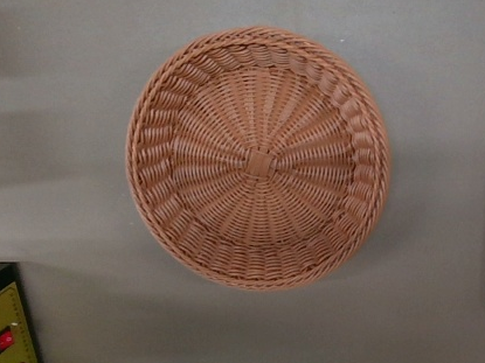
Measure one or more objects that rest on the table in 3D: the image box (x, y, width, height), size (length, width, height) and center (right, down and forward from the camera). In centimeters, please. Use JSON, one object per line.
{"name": "round wicker basket", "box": [126, 27, 263, 262], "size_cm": [28.1, 27.9, 6.1], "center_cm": [2.2, -1.8, 53.1]}

